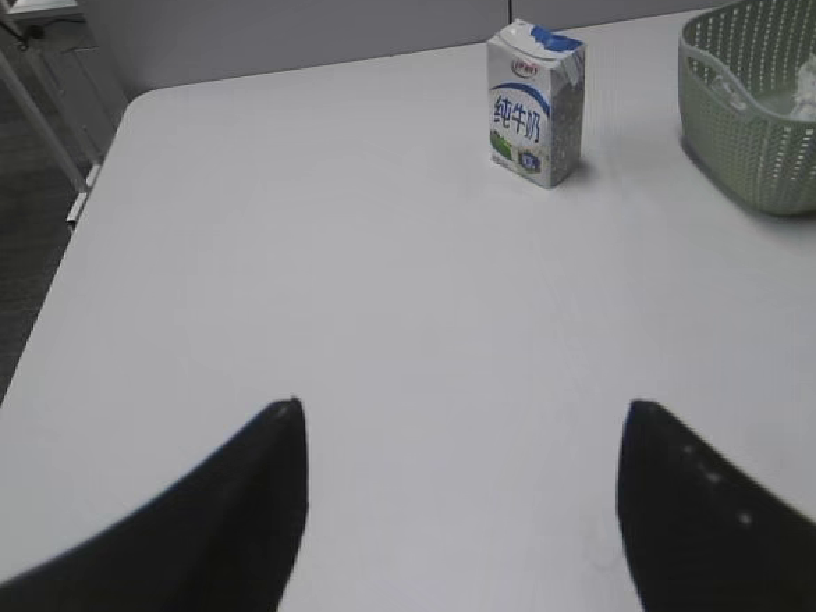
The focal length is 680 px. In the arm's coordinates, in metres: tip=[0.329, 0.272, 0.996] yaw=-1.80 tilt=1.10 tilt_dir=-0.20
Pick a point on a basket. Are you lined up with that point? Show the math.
Basket: pixel (784, 164)
Spot straight below the gripper: below the picture
Gap right in the picture ≈ 0.189 m
Gap up in the picture ≈ 0.271 m
Picture right, in the arm's axes = (cos(yaw), sin(yaw)) = (cos(-1.80), sin(-1.80)) = (-0.227, -0.974)
Picture up, in the arm's axes = (-sin(yaw), cos(yaw)) = (0.974, -0.227)
Move = gap right · picture right + gap up · picture up = 0.189 · (-0.227, -0.974) + 0.271 · (0.974, -0.227) = (0.221, -0.246) m
Goal = tip + move = (0.329, 0.272) + (0.221, -0.246) = (0.550, 0.026) m
Length of the move = √(0.221² + (-0.246)²) = 0.331 m
Lined up (within 0.02 m)? 0.331 ≥ 0.02, so no
